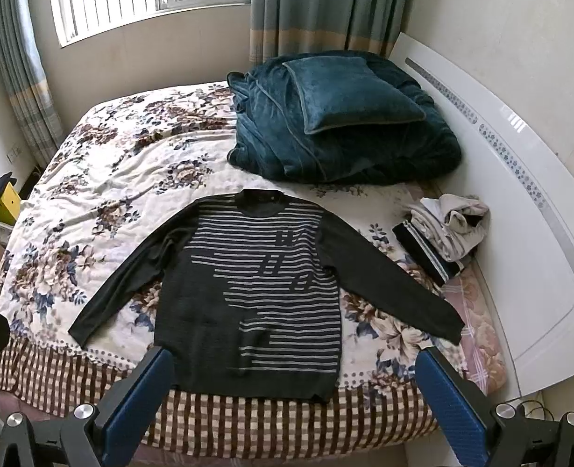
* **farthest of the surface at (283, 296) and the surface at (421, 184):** surface at (421, 184)
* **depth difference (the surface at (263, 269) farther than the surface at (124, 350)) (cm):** 18.0
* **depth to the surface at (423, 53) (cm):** 111.7
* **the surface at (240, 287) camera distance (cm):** 70.9
